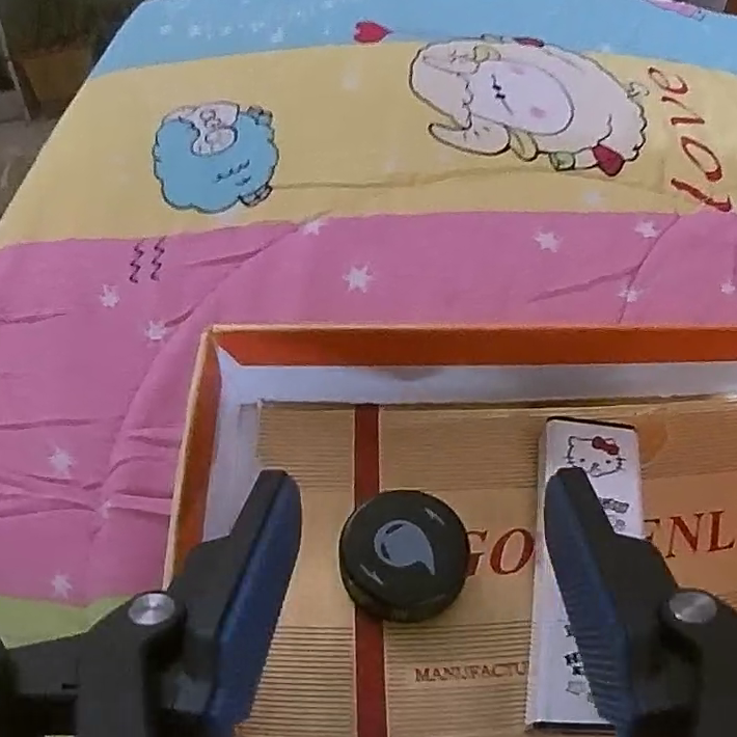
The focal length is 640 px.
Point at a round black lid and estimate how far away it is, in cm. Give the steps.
Position in the image: (401, 539)
Opposite edges: (339, 555), (467, 555)
Apparent size = 467 - 339 = 128 px
True size ≈ 2.8 cm
Depth = focal length × true size / apparent size = 640 × 2.8 / 128 = 14.0 cm
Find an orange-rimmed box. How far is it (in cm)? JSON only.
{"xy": [649, 361], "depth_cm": 16.1}
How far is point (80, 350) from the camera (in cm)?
17.6
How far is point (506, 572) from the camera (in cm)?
14.2
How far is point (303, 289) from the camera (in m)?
0.20
